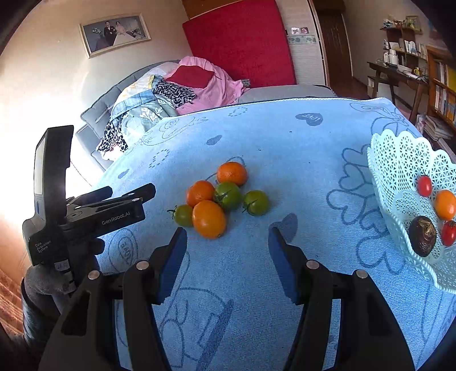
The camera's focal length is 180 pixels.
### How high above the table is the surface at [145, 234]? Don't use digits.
Zero centimetres.

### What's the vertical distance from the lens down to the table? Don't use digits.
Sixteen centimetres.

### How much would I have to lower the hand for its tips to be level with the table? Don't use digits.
Five centimetres.

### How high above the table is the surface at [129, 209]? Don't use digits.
Eight centimetres.

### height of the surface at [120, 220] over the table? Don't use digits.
Eight centimetres.

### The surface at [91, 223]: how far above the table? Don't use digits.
Ten centimetres.

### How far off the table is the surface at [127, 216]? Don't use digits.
Eight centimetres.

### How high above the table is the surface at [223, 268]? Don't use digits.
Zero centimetres.

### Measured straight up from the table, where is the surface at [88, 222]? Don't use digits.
Ten centimetres.

